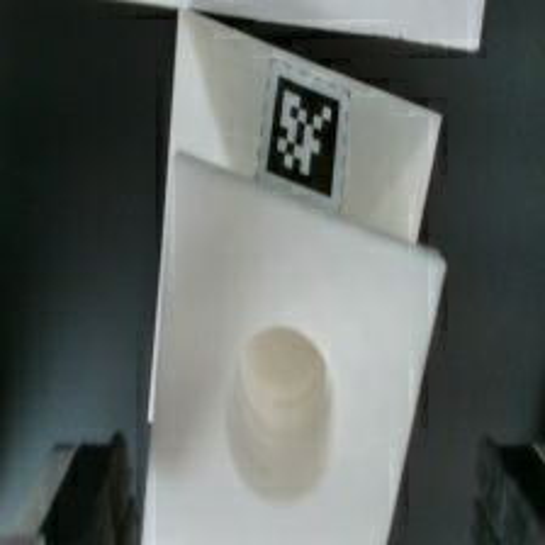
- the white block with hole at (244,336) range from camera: 0.082 meters
